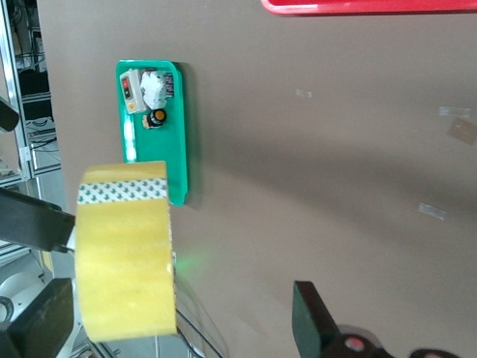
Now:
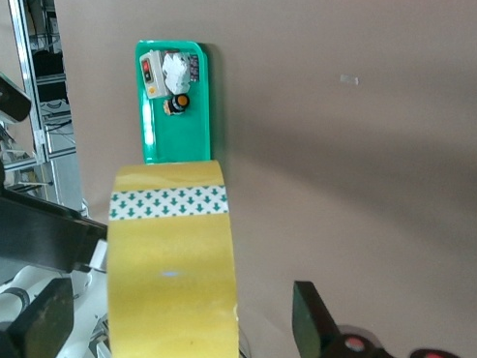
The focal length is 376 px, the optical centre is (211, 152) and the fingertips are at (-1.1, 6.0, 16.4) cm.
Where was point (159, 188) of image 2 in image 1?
[116, 180]
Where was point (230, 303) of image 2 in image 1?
[165, 263]
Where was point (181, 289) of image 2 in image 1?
[129, 253]
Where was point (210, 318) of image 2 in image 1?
[151, 275]
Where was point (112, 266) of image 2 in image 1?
[79, 237]
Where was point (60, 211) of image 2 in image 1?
[42, 203]
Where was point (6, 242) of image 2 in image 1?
out of view
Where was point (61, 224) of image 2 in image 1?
[43, 213]
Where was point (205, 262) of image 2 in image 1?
[147, 233]
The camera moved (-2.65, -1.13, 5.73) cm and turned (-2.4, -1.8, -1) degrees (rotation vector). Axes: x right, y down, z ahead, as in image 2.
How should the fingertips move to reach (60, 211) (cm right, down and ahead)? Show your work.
Same point in image 1: (42, 203)
Lens distortion: small
Corrected for the turn = (42, 203) rotated by (2.4, 1.8, 1) degrees = (56, 184)
Disparity in y = 184 − 211 = -27 px
Pixels from centre = 184 − 152 = 32 px
Depth = (focal length × move down − pixels from centre × move ahead) / disparity = (376 × (-1.13) − 32 × 5.73) / (-27) = (-424.88 − 183.36) / (-27) = -608.24 / (-27) = 22.5 cm
Right of the camera = (x − centre x) × depth / focal length = (60 − 211) × 22.5 / 376 = -9.0 cm
Down from the camera = (y − centre y) × depth / focal length = (211 − 152) × 22.5 / 376 = 3.5 cm
From the fingertips = (right, down, depth) − fingertips = (-9.0, 3.5, 22.5) − (-1.1, 6.0, 16.4) = (-7.9, -2.5, 6.1) cm
Is that point where the fingertips would close? no
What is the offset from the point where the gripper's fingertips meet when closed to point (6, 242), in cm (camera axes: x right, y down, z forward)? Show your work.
Same point in image 1: out of view, so can't triangulate
Depth by eye ≈ 18.7 cm
Right of the camera = (x − centre x) × depth / focal length = (6 − 211) × 18.7 / 376 = -10.2 cm
Down from the camera = (y − centre y) × depth / focal length = (242 − 152) × 18.7 / 376 = 4.5 cm
From the fingertips = (right, down, depth) − fingertips = (-10.2, 4.5, 18.7) − (-1.1, 6.0, 16.4) = (-9.1, -1.5, 2.3) cm
Is that point where the fingertips would close? no
